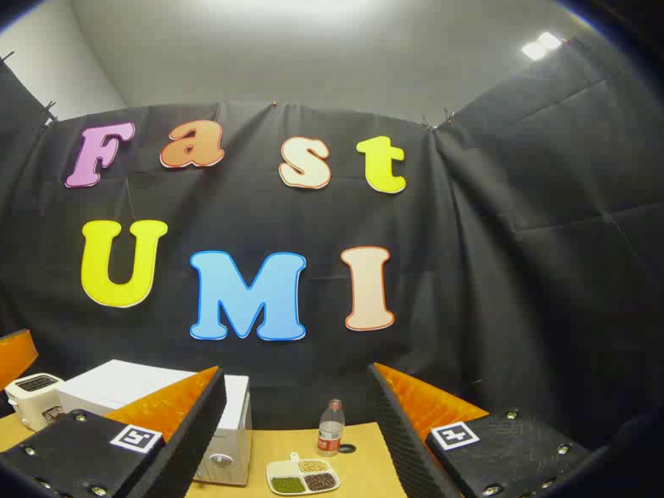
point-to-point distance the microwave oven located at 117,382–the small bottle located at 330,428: 53.0 cm
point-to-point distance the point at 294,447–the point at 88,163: 125.9 cm
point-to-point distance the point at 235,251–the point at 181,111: 66.5 cm
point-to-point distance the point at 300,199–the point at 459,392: 96.7 cm
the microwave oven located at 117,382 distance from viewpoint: 40.3 cm
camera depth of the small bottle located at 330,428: 52.3 cm
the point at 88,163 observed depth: 62.7 cm
